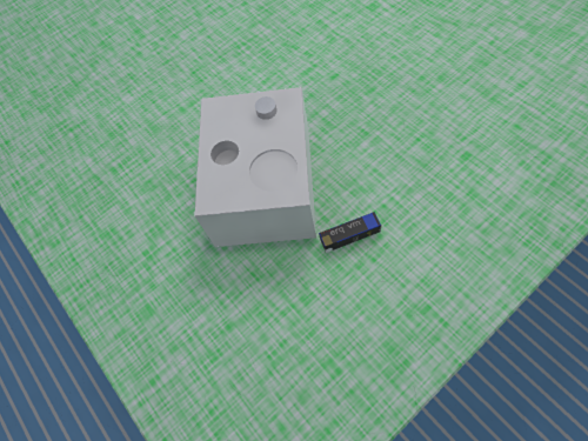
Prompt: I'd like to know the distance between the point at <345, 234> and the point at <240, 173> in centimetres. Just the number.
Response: 12.1

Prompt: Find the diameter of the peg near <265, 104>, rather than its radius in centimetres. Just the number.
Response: 2.1

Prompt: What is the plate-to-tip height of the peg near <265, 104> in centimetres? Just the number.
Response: 1.0

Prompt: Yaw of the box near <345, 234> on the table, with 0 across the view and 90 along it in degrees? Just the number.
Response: 20

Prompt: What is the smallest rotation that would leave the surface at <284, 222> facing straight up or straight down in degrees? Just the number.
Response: 90

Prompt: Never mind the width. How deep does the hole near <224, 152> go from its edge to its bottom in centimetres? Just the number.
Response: 1.7

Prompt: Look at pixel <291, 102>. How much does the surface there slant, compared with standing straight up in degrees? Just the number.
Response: 90

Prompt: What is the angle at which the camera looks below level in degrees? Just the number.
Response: 64

